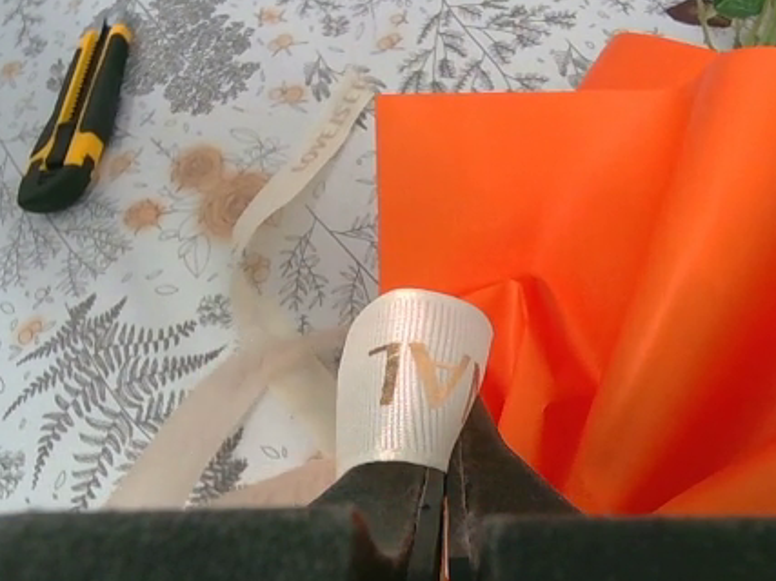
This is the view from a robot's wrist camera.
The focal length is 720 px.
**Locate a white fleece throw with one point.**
no white fleece throw in this image

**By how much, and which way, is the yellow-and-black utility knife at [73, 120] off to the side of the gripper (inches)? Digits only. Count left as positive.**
9

